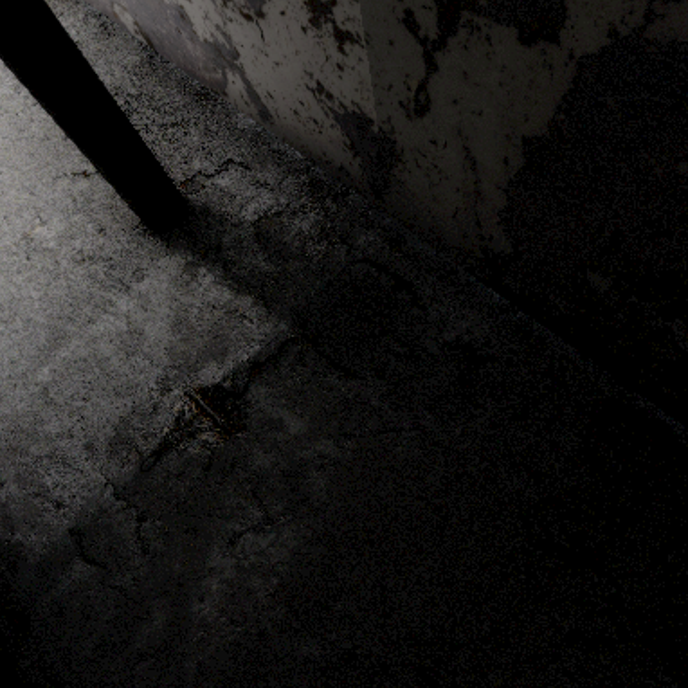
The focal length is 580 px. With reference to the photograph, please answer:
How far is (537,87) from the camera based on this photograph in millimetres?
3471

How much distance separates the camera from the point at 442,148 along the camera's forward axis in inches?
190

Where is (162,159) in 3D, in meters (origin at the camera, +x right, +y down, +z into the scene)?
(-2.43, -2.50, 7.74)

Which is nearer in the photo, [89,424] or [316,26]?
[316,26]

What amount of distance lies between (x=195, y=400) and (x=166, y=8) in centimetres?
480

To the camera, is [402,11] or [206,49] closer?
[402,11]

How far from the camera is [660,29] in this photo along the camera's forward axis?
102 inches

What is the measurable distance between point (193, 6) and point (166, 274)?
10.1 feet

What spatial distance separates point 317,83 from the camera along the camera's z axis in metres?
5.58

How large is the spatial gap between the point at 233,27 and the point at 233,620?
5934 millimetres

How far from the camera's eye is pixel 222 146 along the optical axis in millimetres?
7664

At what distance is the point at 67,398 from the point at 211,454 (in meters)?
1.85

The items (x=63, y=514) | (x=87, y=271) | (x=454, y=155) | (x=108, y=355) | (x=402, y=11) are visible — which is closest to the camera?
(x=402, y=11)

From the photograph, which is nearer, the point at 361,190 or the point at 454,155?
the point at 454,155

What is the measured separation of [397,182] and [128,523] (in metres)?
4.43

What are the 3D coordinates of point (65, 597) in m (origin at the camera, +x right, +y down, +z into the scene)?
(-2.66, 2.40, 5.95)

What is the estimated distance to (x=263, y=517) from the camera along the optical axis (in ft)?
19.3

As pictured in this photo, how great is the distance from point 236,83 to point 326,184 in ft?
5.64

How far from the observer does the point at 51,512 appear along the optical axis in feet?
20.6

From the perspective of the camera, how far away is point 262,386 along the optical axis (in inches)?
251

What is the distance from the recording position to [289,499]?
5.91 metres

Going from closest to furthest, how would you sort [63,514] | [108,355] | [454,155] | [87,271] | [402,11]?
1. [402,11]
2. [454,155]
3. [63,514]
4. [108,355]
5. [87,271]

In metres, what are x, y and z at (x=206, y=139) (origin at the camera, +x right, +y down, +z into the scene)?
(-1.87, -2.79, 7.75)
